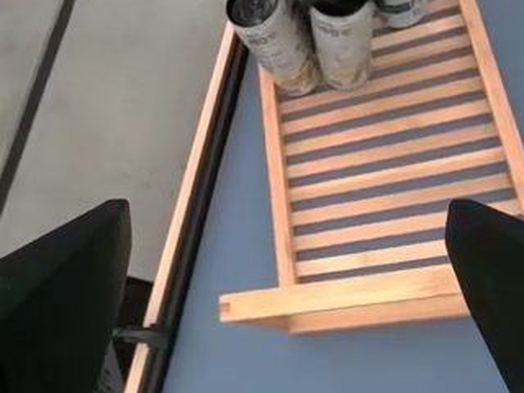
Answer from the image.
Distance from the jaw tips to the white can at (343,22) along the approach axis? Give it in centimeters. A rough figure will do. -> 37 centimetres
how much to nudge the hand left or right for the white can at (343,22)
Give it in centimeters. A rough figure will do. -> Right by 8 centimetres
